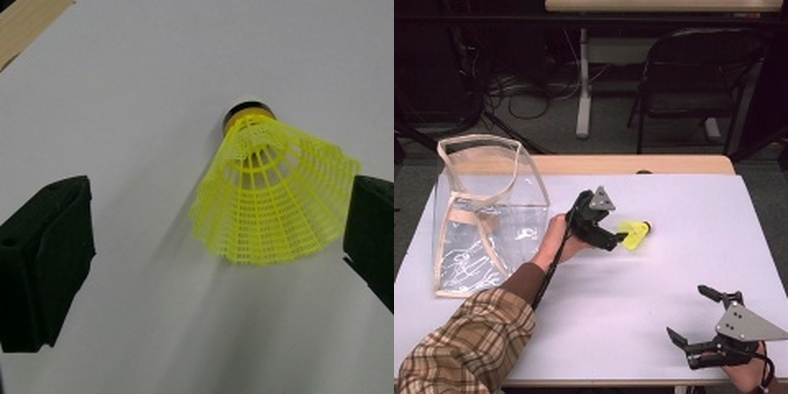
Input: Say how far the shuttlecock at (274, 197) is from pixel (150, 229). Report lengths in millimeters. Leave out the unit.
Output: 61
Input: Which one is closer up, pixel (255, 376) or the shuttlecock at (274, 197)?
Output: pixel (255, 376)
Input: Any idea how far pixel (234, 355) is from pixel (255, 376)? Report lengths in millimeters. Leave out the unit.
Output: 11
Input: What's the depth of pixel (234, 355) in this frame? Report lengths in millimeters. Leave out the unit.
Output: 138
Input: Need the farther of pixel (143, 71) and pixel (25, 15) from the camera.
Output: pixel (25, 15)
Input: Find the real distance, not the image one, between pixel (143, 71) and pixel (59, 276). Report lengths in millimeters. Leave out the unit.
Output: 177
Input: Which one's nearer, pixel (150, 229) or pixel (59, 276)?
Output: pixel (59, 276)
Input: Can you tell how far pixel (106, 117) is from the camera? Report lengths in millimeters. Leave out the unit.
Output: 210
